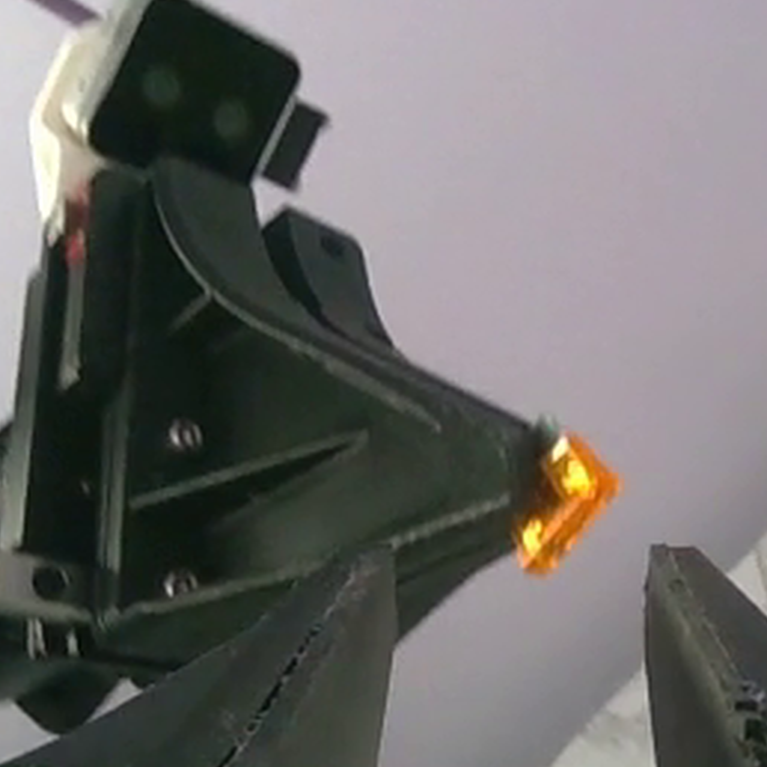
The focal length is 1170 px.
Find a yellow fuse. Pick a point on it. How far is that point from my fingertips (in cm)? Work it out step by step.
Where the fingertips would meet: at (488, 573), depth: about 14.9 cm
Yellow fuse: at (578, 486), depth: about 16.6 cm
Ahead = object depth - fingertip depth = 16.6 - 14.9 = 1.7 cm
Right of the fingertips: about 1.2 cm
Down from the fingertips: about -1.0 cm
Total distance = sqrt(ahead^2 + right^2 + down^2) = sqrt(1.7^2 + 1.2^2 + (-1.0)^2) = 2.3 cm
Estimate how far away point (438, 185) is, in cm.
75.1
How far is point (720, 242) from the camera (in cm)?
80.5
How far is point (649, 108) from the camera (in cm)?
78.2
